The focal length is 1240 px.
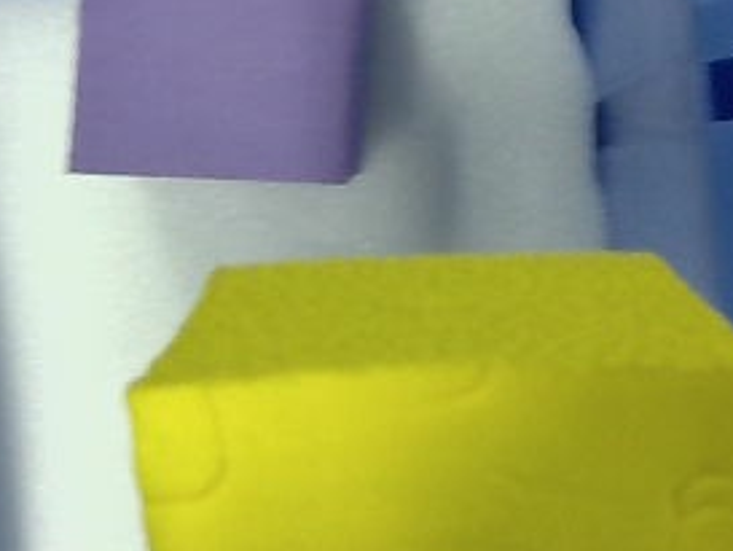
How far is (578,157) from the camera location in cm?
32.1

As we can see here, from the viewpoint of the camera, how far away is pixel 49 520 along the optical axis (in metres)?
0.326

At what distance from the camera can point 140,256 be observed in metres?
0.322

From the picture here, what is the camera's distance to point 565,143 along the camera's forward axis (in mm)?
321

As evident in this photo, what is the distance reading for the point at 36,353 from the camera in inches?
12.77

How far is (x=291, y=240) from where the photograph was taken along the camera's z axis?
1.054ft

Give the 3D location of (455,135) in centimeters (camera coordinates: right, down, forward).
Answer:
(2.3, -3.6, 32.2)

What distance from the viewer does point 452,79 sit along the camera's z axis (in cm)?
32.1

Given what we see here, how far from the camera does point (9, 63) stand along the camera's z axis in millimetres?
322

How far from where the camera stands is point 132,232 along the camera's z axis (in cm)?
32.2
